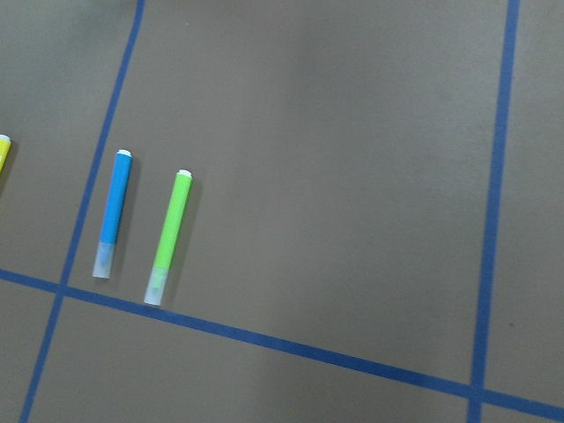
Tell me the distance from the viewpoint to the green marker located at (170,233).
0.392 m.
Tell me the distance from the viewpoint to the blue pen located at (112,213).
0.411 m.
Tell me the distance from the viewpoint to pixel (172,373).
0.372 m.
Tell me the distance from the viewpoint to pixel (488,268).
0.337 m.
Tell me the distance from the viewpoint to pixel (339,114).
0.399 m.
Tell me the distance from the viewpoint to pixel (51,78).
0.490 m.
